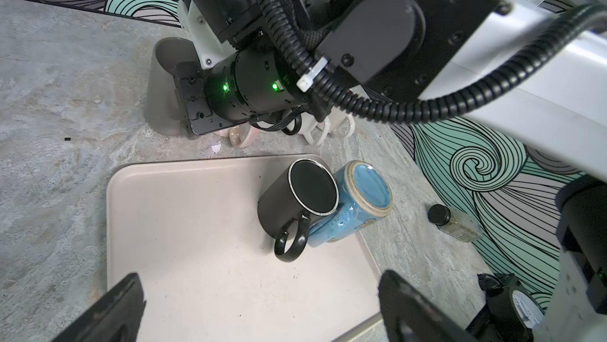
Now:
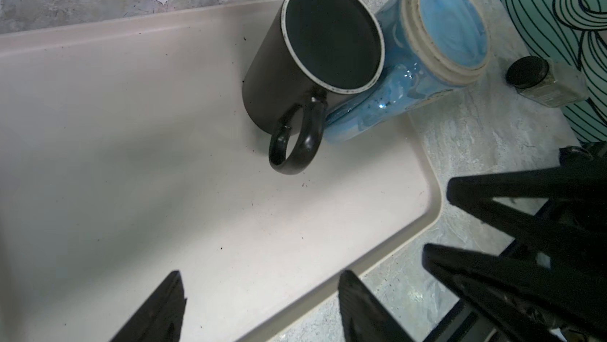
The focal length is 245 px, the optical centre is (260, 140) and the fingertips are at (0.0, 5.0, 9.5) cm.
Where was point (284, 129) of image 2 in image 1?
[284, 234]
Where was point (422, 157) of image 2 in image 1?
[374, 267]
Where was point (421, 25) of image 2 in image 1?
[354, 185]
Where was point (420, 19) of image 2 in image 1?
[353, 182]
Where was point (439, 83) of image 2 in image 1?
[367, 214]
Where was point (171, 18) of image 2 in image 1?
[221, 162]
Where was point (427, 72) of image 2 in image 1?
[360, 208]
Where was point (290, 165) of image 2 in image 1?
[290, 254]
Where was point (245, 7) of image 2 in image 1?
[261, 159]
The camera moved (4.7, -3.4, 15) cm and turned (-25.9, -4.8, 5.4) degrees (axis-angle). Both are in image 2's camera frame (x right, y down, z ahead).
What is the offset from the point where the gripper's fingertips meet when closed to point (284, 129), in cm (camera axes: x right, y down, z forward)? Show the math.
Same point in image 1: (284, 234)
Lens distortion: small
With the camera's turn undone = (284, 234) rotated by (25.9, 4.8, -5.4) degrees = (306, 116)
Shift in x = 306 - 284 = 22 px
Pixels from centre = 306 - 260 = 46 px
Depth = (focal length * move right - pixels from centre * move ahead) / shift = (245 * 4.7 - 46 * 15) / 22 = (1151.5 - 690) / 22 = 461.5 / 22 = 21.0 cm
Right of the camera = (x - centre x) * depth / focal length = (284 - 260) * 21.0 / 245 = 2.1 cm
Down from the camera = (y - centre y) * depth / focal length = (129 - 140) * 21.0 / 245 = -0.9 cm
From the fingertips = (right, down, depth) - fingertips = (2.1, -0.9, 21.0) - (0.0, 5.0, 9.5) = (2.1, -5.9, 11.5) cm
Is that point where the fingertips would close? no
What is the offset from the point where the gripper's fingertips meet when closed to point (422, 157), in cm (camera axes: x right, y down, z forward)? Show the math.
Same point in image 1: (374, 267)
Lens distortion: small
With the camera's turn undone = (374, 267) rotated by (25.9, 4.8, -5.4) degrees = (392, 138)
Shift in x = 392 - 422 = -30 px
Pixels from centre = 392 - 260 = 132 px
Depth = (focal length * move right - pixels from centre * move ahead) / shift = (245 * 4.7 - 132 * 15) / (-30) = (1151.5 - 1980) / (-30) = -828.5 / (-30) = 27.6 cm
Right of the camera ≈ 18.4 cm
Down from the camera ≈ 1.8 cm
From the fingertips = (right, down, depth) - fingertips = (18.4, 1.8, 27.6) - (0.0, 5.0, 9.5) = (18.4, -3.2, 18.1) cm
Is that point where the fingertips would close? no
